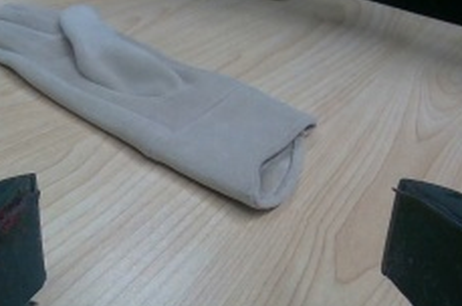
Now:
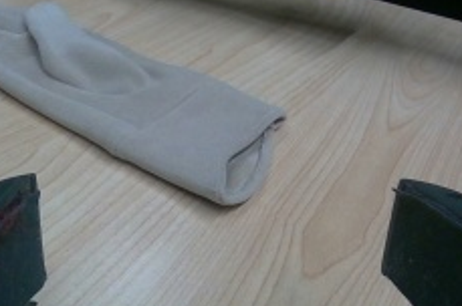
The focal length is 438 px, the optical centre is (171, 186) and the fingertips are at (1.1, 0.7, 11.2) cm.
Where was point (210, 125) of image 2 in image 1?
[242, 129]
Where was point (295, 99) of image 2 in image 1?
[324, 107]
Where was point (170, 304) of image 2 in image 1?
[206, 304]
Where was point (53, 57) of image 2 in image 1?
[88, 58]
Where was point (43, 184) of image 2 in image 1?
[79, 182]
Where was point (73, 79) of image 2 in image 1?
[107, 81]
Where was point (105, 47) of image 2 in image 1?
[139, 50]
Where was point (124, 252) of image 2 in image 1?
[159, 251]
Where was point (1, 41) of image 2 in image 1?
[36, 41]
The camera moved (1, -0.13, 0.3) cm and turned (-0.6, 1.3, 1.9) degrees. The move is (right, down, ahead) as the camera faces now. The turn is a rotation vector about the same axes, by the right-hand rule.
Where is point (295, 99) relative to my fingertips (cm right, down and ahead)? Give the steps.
In image 1: (324, 107)
Lens distortion: small
With the camera's turn undone = (324, 107) rotated by (0.6, -1.3, -1.9) degrees = (310, 98)
Shift in x = 310 - 295 = 15 px
Pixels from centre = 310 - 171 = 139 px
Depth = (focal length * move right - pixels from centre * move ahead) / shift = (438 * 1 - 139 * 0.3) / 15 = (438 - 41.7) / 15 = 396.3 / 15 = 26.4 cm
Right of the camera = (x - centre x) * depth / focal length = (295 - 171) * 26.4 / 438 = 7.5 cm
Down from the camera = (y - centre y) * depth / focal length = (99 - 186) * 26.4 / 438 = -5.2 cm
From the fingertips = (right, down, depth) - fingertips = (7.5, -5.2, 26.4) - (1.1, 0.7, 11.2) = (6.4, -5.9, 15.2) cm
Between the fingers? no
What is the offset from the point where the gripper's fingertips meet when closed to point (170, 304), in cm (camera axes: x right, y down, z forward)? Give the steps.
In image 1: (206, 304)
Lens distortion: small
With the camera's turn undone = (206, 304) rotated by (0.6, -1.3, -1.9) degrees = (200, 298)
Shift in x = 200 - 170 = 30 px
Pixels from centre = 200 - 171 = 29 px
Depth = (focal length * move right - pixels from centre * move ahead) / shift = (438 * 1 - 29 * 0.3) / 30 = (438 - 8.7) / 30 = 429.3 / 30 = 14.3 cm
Right of the camera = (x - centre x) * depth / focal length = (170 - 171) * 14.3 / 438 = 0.0 cm
Down from the camera = (y - centre y) * depth / focal length = (304 - 186) * 14.3 / 438 = 3.9 cm
From the fingertips = (right, down, depth) - fingertips = (0.0, 3.9, 14.3) - (1.1, 0.7, 11.2) = (-1.1, 3.2, 3.1) cm
Between the fingers? no
